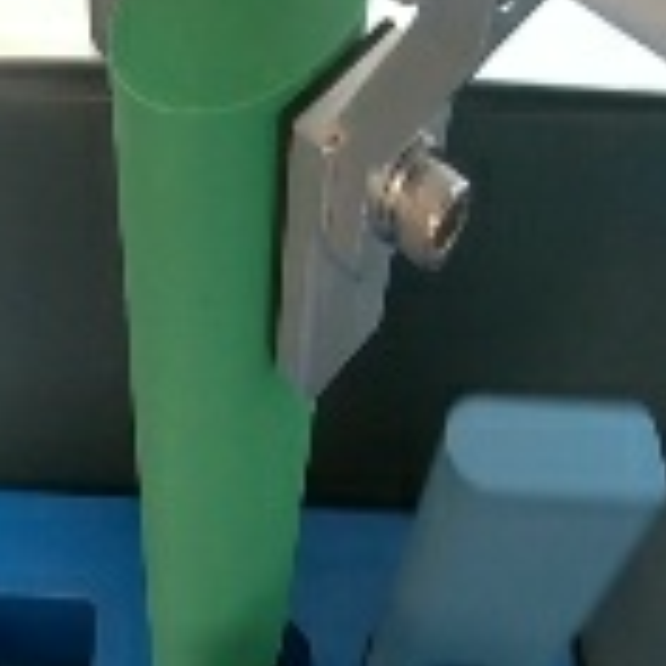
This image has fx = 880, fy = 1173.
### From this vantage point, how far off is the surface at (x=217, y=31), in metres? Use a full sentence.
The depth of the surface at (x=217, y=31) is 0.121 metres.

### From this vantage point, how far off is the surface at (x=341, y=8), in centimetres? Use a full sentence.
From the lens, the surface at (x=341, y=8) is about 12.6 centimetres away.

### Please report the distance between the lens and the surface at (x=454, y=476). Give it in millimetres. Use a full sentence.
The estimated depth of the surface at (x=454, y=476) from the camera is 213 millimetres.

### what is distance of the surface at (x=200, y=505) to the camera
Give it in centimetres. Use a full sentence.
Measured from the camera, the surface at (x=200, y=505) is 16.5 centimetres away.

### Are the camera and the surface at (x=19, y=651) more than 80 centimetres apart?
no

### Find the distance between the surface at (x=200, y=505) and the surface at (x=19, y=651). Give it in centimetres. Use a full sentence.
The surface at (x=200, y=505) and the surface at (x=19, y=651) sit about 17.9 centimetres from each other.

